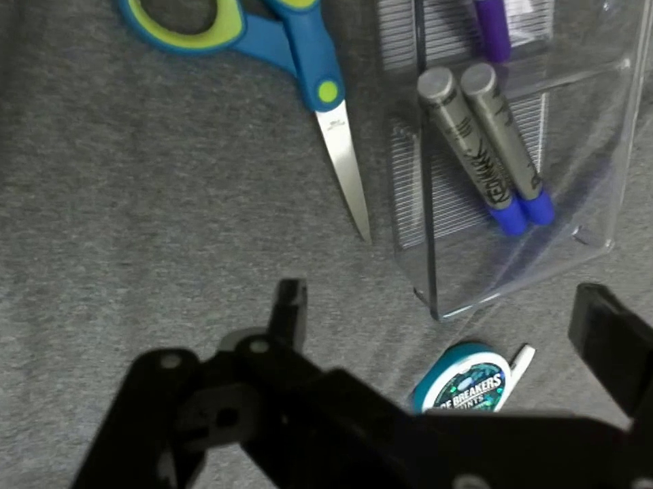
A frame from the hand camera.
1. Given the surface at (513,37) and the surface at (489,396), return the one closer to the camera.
The surface at (513,37).
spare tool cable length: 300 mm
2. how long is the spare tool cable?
300 mm
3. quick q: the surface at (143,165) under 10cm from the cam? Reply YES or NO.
NO.
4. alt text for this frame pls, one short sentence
Wrist camera view of scissors, a clear bin holding markers, and a round mints container on gray fabric.
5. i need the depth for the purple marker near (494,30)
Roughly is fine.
~24cm.
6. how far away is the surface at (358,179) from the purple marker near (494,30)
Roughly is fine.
~10cm.
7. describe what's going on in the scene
A black gripper reaches in from the bottom over a gray fabric surface. Blue and green scissors lie at the top, and a clear plastic bin at the upper right holds markers. A round teal Ice Breakers mints container sits below the bin, partly hidden by the gripper.
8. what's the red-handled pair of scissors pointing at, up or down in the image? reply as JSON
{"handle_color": "blue and green, not red", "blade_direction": "down"}
